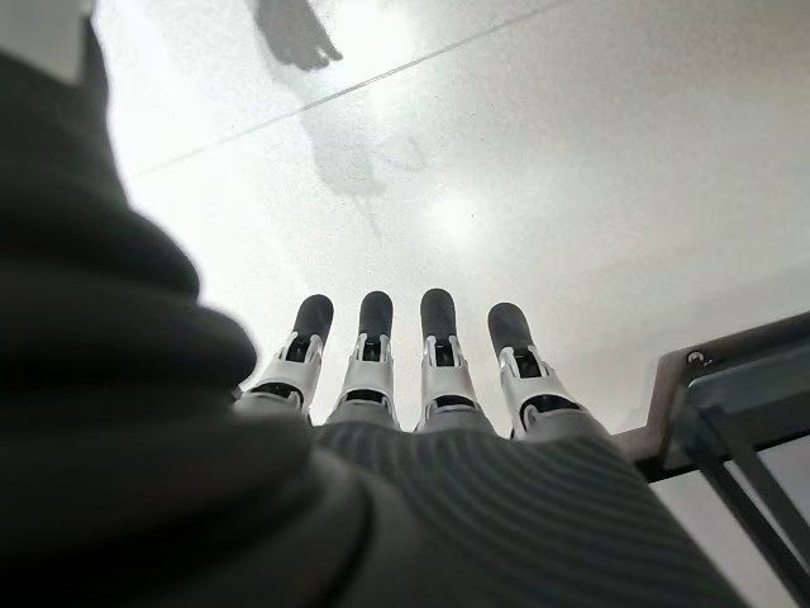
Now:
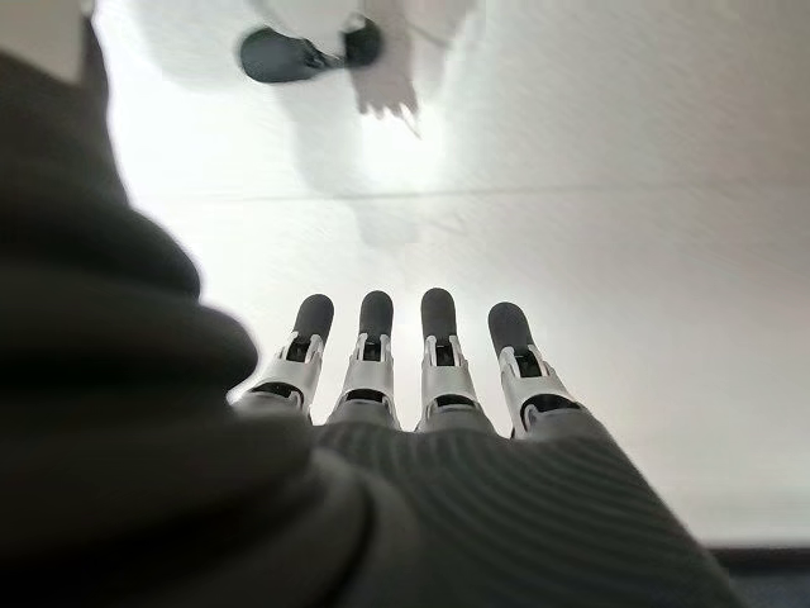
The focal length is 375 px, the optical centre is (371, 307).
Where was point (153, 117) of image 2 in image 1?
[152, 58]
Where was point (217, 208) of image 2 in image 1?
[244, 139]
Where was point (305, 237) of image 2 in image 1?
[340, 140]
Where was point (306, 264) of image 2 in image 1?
[348, 169]
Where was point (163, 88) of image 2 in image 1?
[152, 20]
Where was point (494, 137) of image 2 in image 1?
out of view
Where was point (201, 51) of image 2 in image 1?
out of view
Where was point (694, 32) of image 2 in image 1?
out of view
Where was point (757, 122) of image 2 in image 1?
out of view
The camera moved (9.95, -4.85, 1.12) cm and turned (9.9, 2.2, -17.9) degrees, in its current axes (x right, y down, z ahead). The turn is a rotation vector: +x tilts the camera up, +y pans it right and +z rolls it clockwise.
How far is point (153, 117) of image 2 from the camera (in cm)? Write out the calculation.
Match in image 1: (152, 58)
Lens distortion: small
Corrected for the turn = (152, 58) rotated by (-9.9, -2.2, 17.9) degrees = (227, 88)
Disparity in x = 227 - 153 = 74 px
Pixels from centre = 227 - 371 = -144 px
Depth = (focal length × move right - pixels from centre × move ahead) / disparity = (375 × 9.95 - (-144) × 1.12) / 74 = (3731.25 - (-161.28)) / 74 = 3892.53 / 74 = 52.6 cm
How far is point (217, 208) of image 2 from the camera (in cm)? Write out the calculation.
Match in image 1: (244, 139)
Lens distortion: small
Corrected for the turn = (244, 139) rotated by (-9.9, -2.2, 17.9) degrees = (282, 179)
Disparity in x = 282 - 217 = 65 px
Pixels from centre = 282 - 371 = -89 px
Depth = (focal length × move right - pixels from centre × move ahead) / disparity = (375 × 9.95 - (-89) × 1.12) / 65 = (3731.25 - (-99.68)) / 65 = 3830.93 / 65 = 58.9 cm
